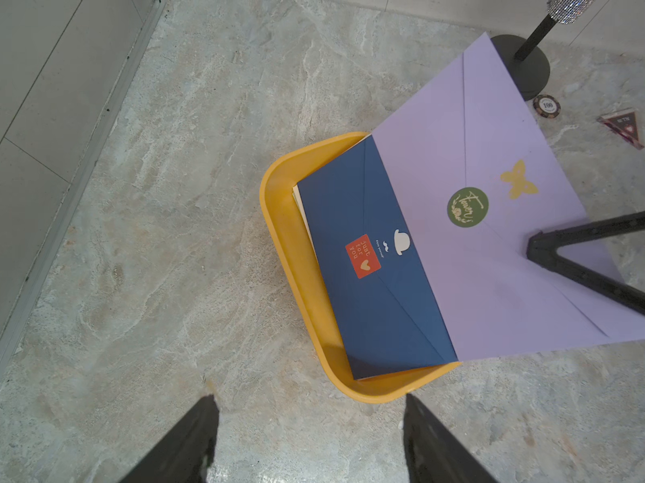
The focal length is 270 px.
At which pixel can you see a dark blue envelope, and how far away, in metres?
[367,292], 0.291 metres

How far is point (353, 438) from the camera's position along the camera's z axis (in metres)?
0.269

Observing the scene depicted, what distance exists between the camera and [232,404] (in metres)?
0.267

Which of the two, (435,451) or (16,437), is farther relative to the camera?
(16,437)

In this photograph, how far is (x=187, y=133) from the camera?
358 mm

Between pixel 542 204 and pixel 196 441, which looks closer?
pixel 196 441

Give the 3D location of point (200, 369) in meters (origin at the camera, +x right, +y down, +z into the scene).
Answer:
(-0.128, 0.126, 0.274)

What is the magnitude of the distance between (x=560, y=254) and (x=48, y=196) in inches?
21.41

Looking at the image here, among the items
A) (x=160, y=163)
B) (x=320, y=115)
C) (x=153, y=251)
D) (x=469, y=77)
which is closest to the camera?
(x=469, y=77)

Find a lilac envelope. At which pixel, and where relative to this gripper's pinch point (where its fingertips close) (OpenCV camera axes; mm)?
(479, 200), offset (132, -85, 135)

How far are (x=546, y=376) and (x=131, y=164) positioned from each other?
0.545m

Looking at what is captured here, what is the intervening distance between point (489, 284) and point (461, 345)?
2.18 inches

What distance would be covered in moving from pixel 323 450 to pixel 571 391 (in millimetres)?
279

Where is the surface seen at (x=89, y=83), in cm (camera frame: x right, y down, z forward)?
(-32.4, -20.5, 37.0)

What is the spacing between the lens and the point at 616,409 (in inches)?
11.95

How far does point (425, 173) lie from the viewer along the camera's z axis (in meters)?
0.254

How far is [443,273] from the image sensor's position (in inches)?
9.64

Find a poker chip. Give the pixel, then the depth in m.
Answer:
(546, 105), 0.428 m

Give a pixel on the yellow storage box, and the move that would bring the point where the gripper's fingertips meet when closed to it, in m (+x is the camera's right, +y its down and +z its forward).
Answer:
(290, 268), offset (-0.029, -0.028, 0.178)

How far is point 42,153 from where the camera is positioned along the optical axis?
0.325 m

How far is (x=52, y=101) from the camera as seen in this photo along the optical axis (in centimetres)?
32.8
